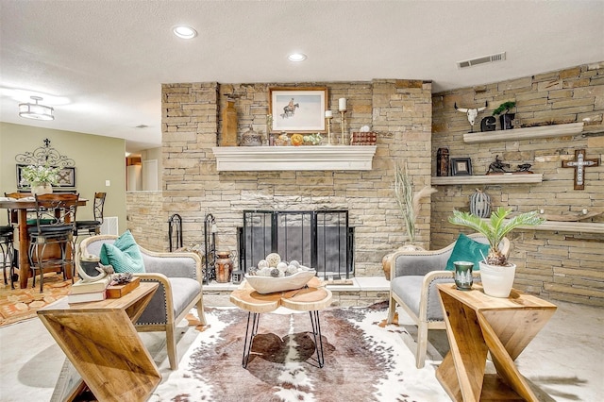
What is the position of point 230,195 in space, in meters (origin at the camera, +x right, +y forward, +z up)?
(-0.82, 3.69, 0.06)

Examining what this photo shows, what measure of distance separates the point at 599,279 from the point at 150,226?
716cm

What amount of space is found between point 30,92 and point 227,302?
3.58 metres

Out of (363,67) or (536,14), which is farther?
(363,67)

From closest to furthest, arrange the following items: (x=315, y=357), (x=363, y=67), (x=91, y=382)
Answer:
(x=91, y=382) → (x=315, y=357) → (x=363, y=67)

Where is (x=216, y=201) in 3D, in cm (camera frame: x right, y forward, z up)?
(-98, 369, -1)

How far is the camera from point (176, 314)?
2.18 m

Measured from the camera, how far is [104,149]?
6949mm

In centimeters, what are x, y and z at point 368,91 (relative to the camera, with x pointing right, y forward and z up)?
(76, 366, 125)

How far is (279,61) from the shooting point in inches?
122

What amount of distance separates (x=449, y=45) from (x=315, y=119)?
1488 mm

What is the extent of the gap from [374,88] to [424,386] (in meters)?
2.87

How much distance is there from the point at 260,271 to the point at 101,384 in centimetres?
104

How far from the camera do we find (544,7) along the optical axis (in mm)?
2188

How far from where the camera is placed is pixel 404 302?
2367 mm

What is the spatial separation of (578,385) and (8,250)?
5.63m

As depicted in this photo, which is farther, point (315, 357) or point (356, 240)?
point (356, 240)

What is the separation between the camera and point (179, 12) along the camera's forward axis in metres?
2.24

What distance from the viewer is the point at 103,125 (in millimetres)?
5957

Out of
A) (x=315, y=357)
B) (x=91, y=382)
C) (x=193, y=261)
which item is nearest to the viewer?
(x=91, y=382)

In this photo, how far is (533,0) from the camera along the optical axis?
83.4 inches

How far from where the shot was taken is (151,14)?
2.26 m

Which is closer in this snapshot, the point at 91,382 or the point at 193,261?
the point at 91,382
